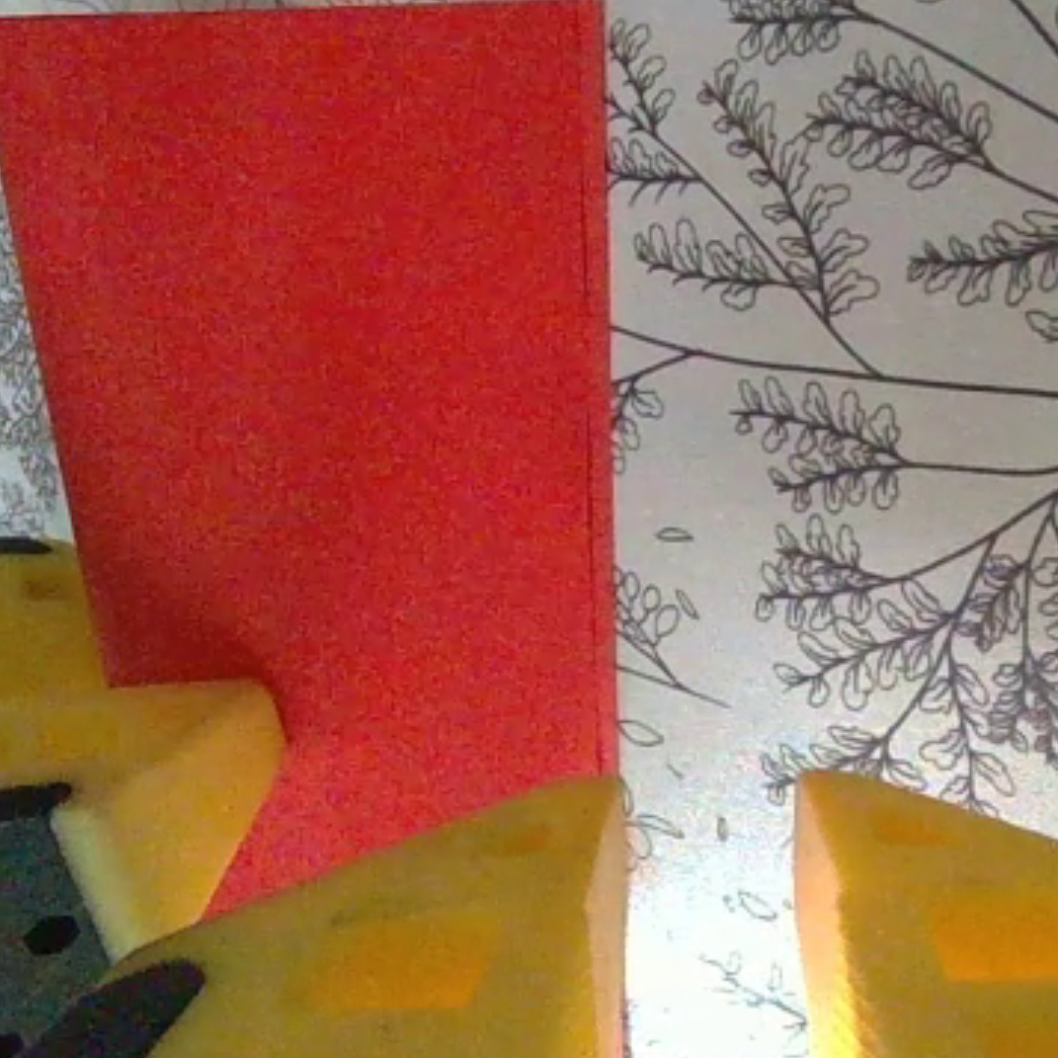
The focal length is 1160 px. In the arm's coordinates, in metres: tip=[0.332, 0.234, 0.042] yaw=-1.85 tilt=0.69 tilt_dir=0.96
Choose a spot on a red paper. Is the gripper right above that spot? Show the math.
Red paper: at (315, 229)
Spot straight below the gripper: (886, 691)
Gap right in the picture ≈ -0.071 m
Gap up in the picture ≈ 0.043 m
Picture right, in the arm's axes = (cos(yaw), sin(yaw)) = (cos(-1.85), sin(-1.85)) = (-0.276, -0.961)
Picture up, in the arm's axes = (-sin(yaw), cos(yaw)) = (0.961, -0.276)
Move = gap right × picture right + gap up × picture up = -0.071 × (-0.276, -0.961) + 0.043 × (0.961, -0.276) = (0.061, 0.056) m
Goal = tip + move = (0.332, 0.234) + (0.061, 0.056) = (0.393, 0.290) m
Length of the move = √(0.061² + 0.056²) = 0.083 m
Lined up (within 0.02 m)? 0.083 ≥ 0.02, so no
